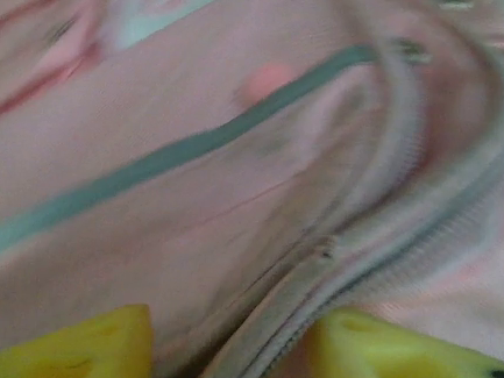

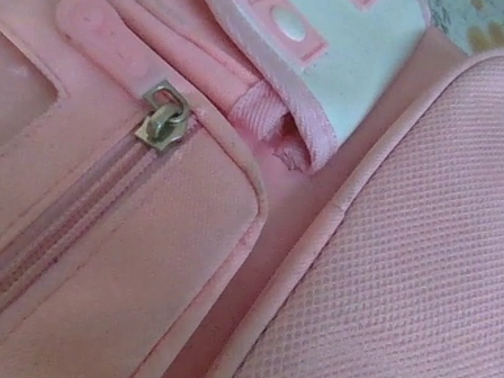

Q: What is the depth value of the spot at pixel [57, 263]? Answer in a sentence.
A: The spot at pixel [57, 263] lies at roughly 4.2 inches from the camera.
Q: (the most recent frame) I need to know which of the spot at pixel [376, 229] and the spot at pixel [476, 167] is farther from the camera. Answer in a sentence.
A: Between the spot at pixel [376, 229] and the spot at pixel [476, 167], the one lying at greater depth is the spot at pixel [476, 167].
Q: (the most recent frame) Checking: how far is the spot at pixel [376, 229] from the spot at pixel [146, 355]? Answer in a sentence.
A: Going straight from the spot at pixel [376, 229] to the spot at pixel [146, 355] covers 2.7 inches.
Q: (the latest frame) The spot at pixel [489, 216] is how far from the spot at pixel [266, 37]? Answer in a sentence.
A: The spot at pixel [266, 37] and the spot at pixel [489, 216] are 3.4 inches apart.
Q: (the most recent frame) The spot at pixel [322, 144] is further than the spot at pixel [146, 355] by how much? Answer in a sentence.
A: Relative to the camera, the spot at pixel [322, 144] is deeper than the spot at pixel [146, 355] by 1.6 inches.
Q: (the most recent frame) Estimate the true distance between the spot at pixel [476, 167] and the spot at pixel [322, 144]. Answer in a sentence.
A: The straight-line distance between the spot at pixel [476, 167] and the spot at pixel [322, 144] is 2.1 inches.
